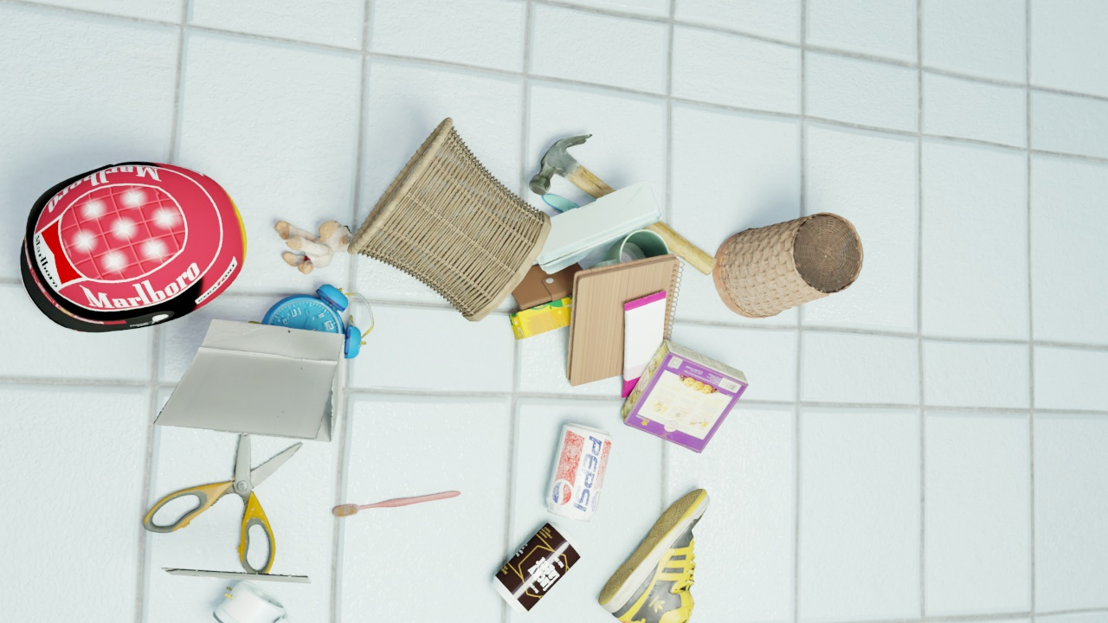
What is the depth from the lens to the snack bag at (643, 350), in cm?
120.6
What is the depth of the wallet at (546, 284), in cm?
120.5
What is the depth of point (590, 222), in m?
1.147
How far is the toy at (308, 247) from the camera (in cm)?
111.2
